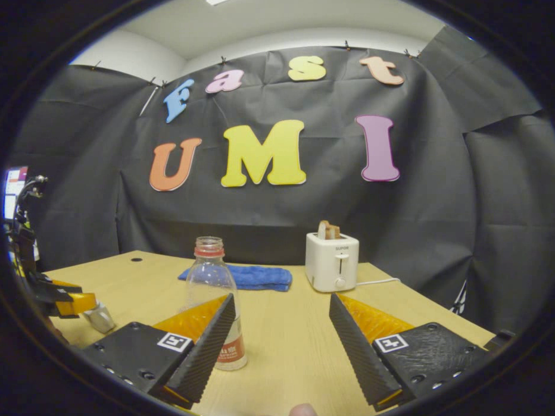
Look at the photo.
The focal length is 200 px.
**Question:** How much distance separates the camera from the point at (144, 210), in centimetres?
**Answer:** It's roughly 88.4 cm from the lens.

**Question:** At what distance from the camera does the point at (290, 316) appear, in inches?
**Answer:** Depth: 13.3 in.

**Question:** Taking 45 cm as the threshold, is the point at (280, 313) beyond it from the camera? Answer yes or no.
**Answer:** no

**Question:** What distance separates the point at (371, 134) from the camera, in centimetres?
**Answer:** Looks like 68.4 cm.

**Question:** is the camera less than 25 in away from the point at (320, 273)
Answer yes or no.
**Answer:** yes

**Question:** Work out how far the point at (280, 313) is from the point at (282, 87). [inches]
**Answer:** Straight line: 40.7 in.

